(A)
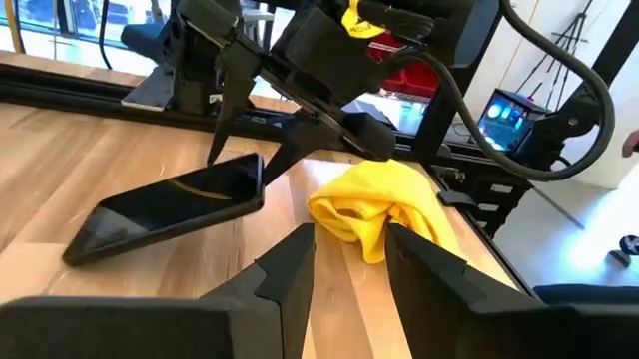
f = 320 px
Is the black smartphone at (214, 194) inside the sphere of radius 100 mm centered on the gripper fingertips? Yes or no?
No
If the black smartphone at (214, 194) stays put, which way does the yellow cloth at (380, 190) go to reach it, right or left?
Left
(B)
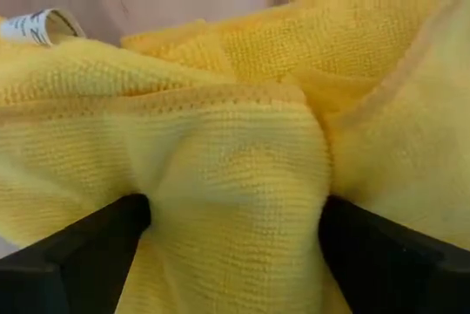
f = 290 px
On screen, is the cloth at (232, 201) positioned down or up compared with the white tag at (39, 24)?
Down
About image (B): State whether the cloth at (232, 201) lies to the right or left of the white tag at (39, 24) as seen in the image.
Right
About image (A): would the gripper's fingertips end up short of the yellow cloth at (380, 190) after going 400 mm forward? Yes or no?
No
